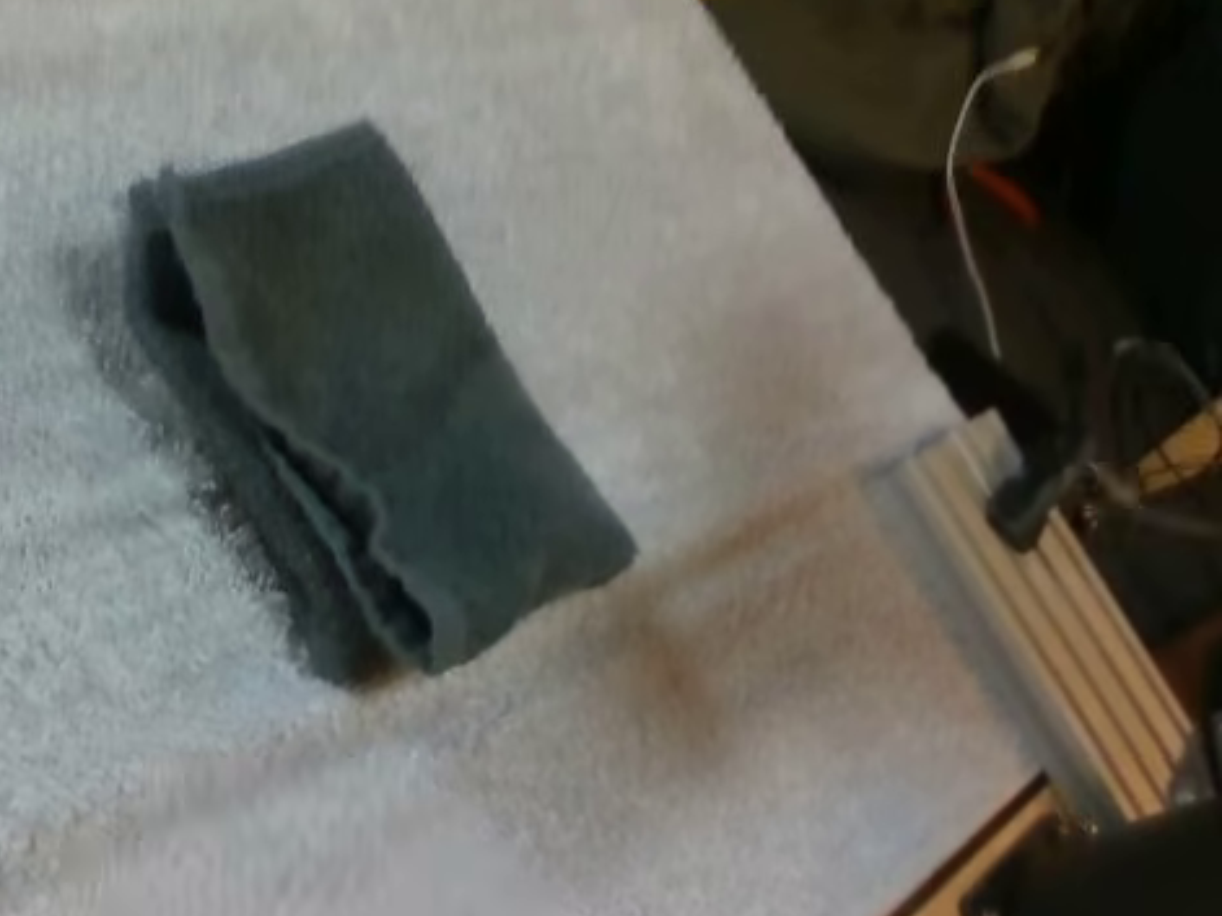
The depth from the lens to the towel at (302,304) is 42.5 centimeters.
